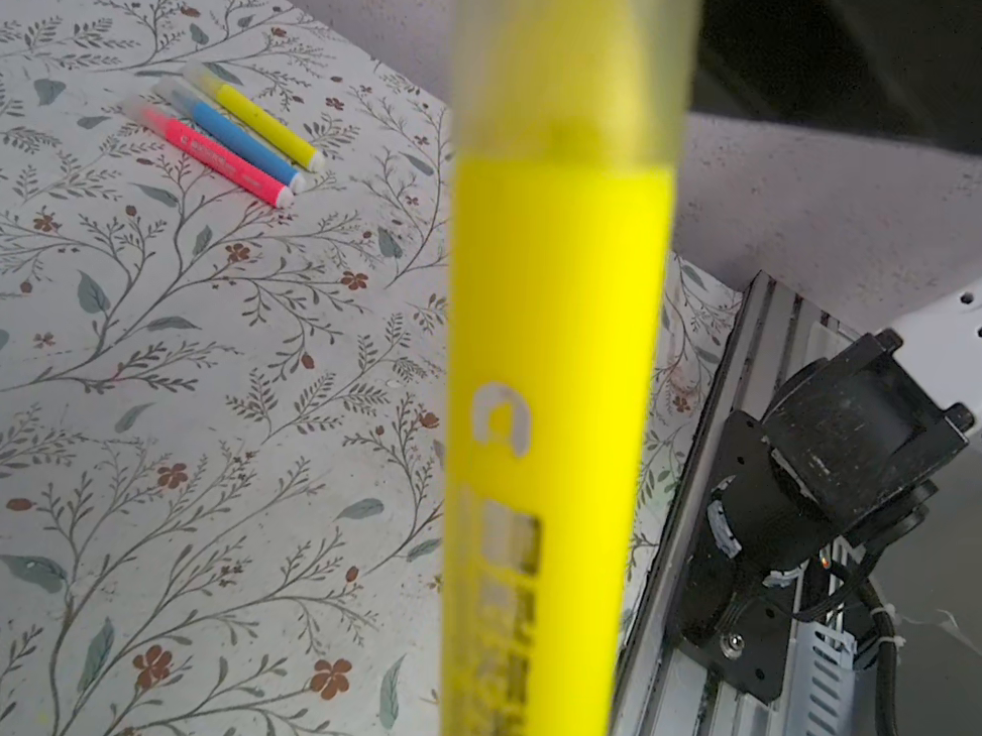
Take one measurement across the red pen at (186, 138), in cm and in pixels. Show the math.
Real size ≈ 13.9 cm
Edge pixels: (124, 100), (282, 197)
Apparent size = √((282 - 124)² + (197 - 100)²) = 185 px
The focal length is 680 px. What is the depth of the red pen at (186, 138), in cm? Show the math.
Distance = focal length · real size / apparent size = 680 · 13.9 / 185 = 51.1 cm
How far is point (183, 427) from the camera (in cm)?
35.7
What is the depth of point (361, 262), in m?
0.48
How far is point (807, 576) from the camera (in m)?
0.43
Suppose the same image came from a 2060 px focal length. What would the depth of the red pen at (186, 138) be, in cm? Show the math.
Distance = focal length · real size / apparent size = 2060 · 13.9 / 185 = 154.8 cm
